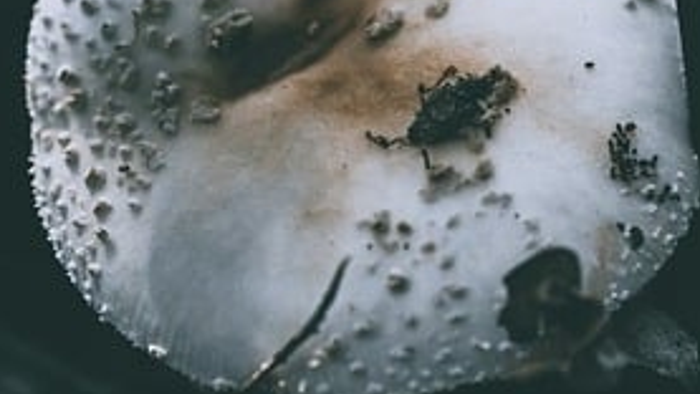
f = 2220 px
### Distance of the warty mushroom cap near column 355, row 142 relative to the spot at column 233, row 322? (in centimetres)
2.4 cm

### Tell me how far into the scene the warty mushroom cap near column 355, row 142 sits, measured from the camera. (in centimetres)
24.1 cm

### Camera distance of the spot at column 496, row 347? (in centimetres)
22.7 cm

